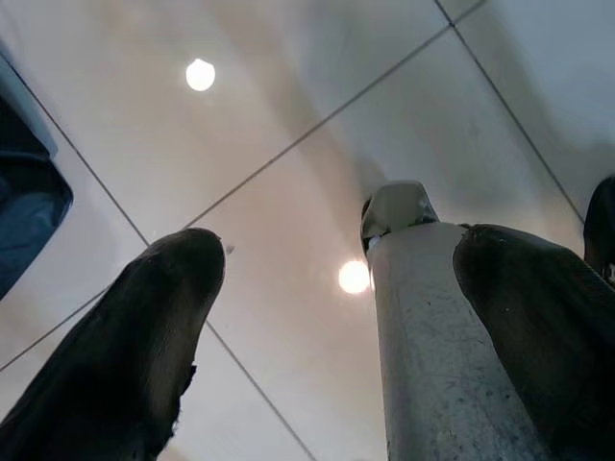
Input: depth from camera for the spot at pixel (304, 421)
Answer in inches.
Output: 26.7 inches
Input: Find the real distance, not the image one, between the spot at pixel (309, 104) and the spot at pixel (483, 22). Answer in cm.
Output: 27.3 centimeters
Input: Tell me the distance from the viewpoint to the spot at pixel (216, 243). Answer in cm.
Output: 10.1 centimeters
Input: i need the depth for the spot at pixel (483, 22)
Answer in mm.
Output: 552 millimeters
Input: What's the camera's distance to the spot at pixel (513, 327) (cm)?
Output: 8.0 centimeters
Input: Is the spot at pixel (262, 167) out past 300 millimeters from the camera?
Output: Yes
